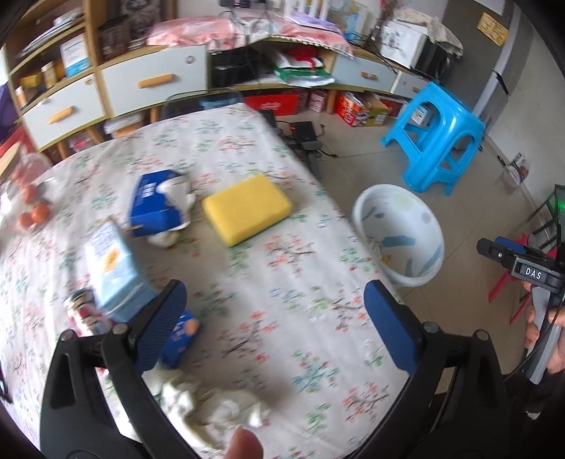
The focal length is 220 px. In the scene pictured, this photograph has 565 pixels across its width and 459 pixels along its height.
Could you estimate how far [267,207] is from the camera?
0.244 m

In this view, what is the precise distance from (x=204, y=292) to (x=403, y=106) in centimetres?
162.4

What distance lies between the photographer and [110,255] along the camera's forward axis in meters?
0.163

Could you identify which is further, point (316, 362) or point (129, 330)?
point (316, 362)

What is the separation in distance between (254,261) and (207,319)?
83 mm

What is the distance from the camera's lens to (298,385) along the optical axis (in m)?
0.169

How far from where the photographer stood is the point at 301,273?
23.7cm

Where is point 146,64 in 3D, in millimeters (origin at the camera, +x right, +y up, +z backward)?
(-412, 509, -470)

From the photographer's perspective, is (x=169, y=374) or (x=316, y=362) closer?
(x=169, y=374)

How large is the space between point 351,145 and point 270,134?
712 millimetres

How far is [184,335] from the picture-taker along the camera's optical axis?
0.163 m

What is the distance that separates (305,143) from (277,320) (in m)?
0.636

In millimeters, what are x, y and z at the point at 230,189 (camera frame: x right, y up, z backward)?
(-51, 38, -248)

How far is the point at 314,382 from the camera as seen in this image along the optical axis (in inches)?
6.74

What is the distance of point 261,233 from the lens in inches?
10.18

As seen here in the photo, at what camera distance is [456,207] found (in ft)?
2.808

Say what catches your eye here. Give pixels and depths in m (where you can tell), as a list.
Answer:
- yellow sponge (247, 208): 0.239 m
- light blue carton (113, 268): 0.154 m
- small blue packet (184, 335): 0.163 m
- can (83, 311)
- bag (32, 212)
- floral tablecloth (247, 275): 0.229 m

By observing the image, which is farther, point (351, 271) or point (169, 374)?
point (351, 271)
